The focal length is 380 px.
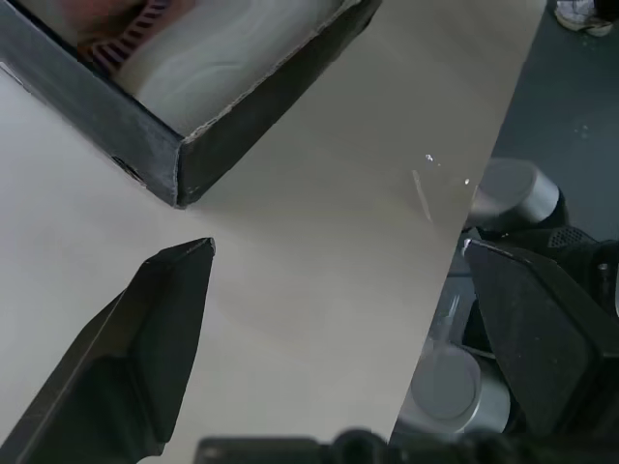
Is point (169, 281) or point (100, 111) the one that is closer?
point (169, 281)

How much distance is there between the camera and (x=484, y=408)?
0.885 ft

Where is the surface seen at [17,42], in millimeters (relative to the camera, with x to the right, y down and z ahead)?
(-106, -70, 137)

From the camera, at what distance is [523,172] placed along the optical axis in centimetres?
42.4

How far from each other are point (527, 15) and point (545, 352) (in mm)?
336

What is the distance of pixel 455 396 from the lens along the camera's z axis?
28.9 cm

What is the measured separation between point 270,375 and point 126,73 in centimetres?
14.0

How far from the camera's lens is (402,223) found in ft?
0.721

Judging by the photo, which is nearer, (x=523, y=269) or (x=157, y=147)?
(x=523, y=269)

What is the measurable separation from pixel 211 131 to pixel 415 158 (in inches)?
5.78

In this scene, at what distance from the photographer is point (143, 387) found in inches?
2.50

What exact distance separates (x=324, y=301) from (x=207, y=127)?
0.105m

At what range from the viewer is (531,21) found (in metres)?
0.305

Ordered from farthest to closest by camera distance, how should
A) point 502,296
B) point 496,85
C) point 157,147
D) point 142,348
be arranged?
1. point 496,85
2. point 157,147
3. point 502,296
4. point 142,348

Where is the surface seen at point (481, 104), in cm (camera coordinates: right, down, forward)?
(12.0, -9.0, 26.5)

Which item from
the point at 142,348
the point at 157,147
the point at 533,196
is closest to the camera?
the point at 142,348

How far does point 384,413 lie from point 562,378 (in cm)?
13.3

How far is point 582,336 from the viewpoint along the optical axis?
6.2cm

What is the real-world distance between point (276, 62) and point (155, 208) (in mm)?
87

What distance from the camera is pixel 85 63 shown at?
121 millimetres

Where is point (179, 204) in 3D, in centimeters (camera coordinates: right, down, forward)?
(-5.8, -1.3, 17.2)

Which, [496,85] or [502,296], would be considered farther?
[496,85]

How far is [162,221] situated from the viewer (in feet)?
0.588
